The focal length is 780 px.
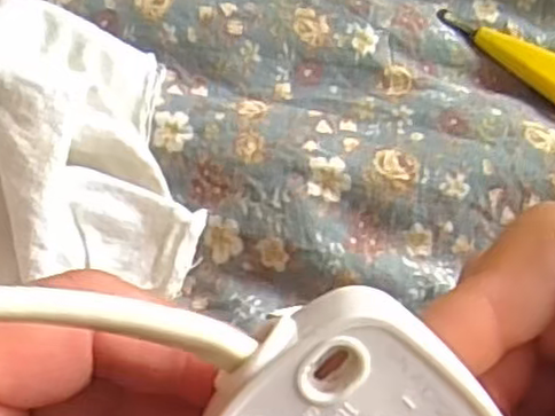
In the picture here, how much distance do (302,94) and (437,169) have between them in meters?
0.049

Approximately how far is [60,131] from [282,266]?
69 mm

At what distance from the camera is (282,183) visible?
0.216 m

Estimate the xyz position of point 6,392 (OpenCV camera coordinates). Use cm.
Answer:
(-4.4, 3.0, 13.3)

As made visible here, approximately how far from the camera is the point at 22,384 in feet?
0.438

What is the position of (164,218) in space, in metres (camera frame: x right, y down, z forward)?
(-0.031, 0.003, 0.217)

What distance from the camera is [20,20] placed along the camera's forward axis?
224mm

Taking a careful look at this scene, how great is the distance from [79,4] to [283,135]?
0.260ft

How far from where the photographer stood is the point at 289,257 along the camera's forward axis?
0.707ft

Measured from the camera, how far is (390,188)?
215mm

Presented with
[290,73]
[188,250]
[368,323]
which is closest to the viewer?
[368,323]

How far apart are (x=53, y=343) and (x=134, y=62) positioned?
0.378 ft

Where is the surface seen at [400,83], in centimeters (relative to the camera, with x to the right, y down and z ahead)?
(3.8, -3.9, 23.8)

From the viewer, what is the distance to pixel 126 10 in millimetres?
243

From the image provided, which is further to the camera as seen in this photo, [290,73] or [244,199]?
[290,73]

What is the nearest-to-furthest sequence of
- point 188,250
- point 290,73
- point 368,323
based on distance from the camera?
point 368,323, point 188,250, point 290,73

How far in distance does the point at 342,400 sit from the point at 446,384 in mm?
17

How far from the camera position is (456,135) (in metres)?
0.224

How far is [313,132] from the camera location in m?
0.224

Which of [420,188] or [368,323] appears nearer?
[368,323]

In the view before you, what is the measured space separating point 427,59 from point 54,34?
112 millimetres

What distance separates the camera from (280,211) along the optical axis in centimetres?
21.5

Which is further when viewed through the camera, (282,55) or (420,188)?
(282,55)
